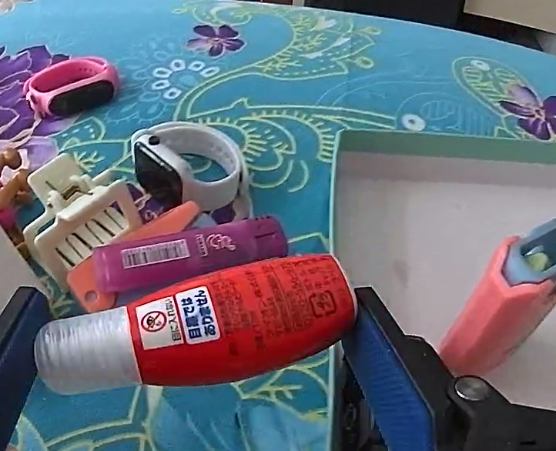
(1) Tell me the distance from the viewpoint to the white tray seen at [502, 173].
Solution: approximately 244mm
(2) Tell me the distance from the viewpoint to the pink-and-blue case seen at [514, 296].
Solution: approximately 129mm
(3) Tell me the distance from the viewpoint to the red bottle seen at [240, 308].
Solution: approximately 103mm
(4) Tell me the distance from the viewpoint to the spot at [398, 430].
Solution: approximately 86mm
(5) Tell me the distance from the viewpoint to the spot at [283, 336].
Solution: approximately 104mm
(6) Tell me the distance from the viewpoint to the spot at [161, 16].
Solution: approximately 352mm
